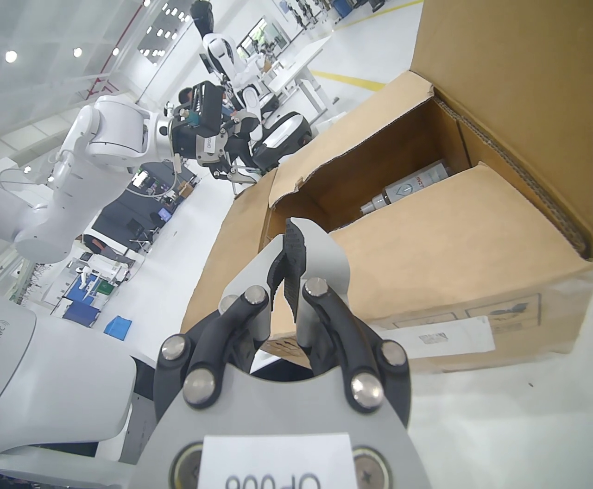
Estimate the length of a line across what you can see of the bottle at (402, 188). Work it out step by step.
Physical span ≈ 13.4 cm
Opposite edges: (361, 209), (446, 167)
Apparent span = √((446 − 361)² + (209 − 167)²) = 95 px
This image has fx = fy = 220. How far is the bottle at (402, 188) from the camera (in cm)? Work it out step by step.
Distance from the camera = focal length × physical span ÷ apparent span = 220 × 13.4 ÷ 95 = 31.0 cm
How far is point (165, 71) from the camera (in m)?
5.07
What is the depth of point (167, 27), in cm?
475.2
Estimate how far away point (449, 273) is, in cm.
12.5
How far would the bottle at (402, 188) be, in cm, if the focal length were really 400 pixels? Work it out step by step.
Distance from the camera = focal length × physical span ÷ apparent span = 400 × 13.4 ÷ 95 = 56.4 cm
